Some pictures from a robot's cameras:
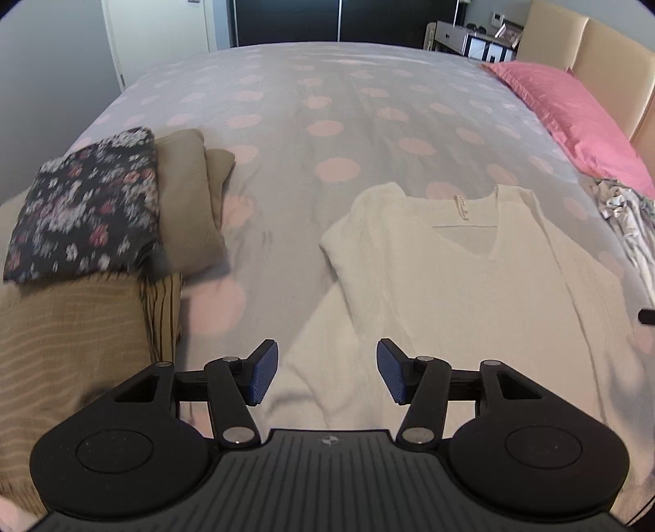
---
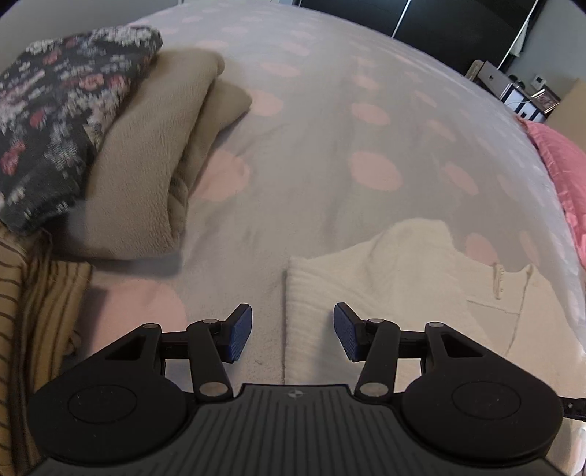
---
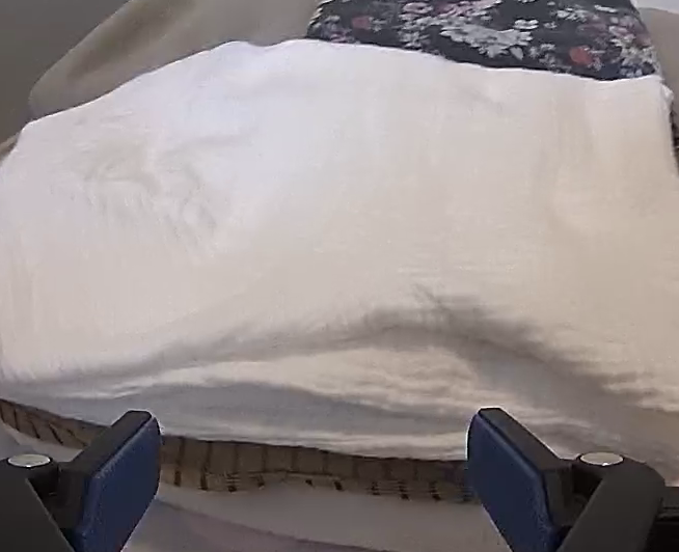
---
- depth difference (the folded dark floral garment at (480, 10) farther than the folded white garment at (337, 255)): 9.0 inches.
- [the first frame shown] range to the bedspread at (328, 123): 23.2 inches.
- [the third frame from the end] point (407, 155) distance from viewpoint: 21.2 inches.
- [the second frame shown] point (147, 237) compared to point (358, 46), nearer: Point (147, 237).
